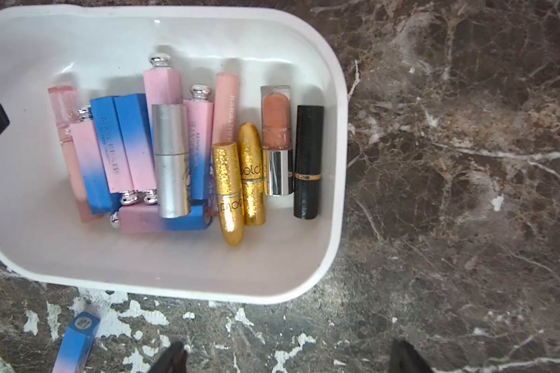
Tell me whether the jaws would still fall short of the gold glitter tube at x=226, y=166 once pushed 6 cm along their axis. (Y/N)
Y
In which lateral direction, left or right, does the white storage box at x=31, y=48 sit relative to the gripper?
left
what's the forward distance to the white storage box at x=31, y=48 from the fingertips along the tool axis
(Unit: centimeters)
16.1 cm more.
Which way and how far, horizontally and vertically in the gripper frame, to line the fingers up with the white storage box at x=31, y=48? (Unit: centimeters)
In the end effector's frame, pointing the fingers straight at the white storage box at x=31, y=48 calls for a shift of 18.1 cm left and 5.0 cm up.
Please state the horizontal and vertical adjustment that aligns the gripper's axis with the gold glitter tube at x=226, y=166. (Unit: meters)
It's 0.045 m left and 0.021 m down in the gripper's frame.
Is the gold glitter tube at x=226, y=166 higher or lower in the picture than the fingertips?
The gold glitter tube at x=226, y=166 is higher in the picture.
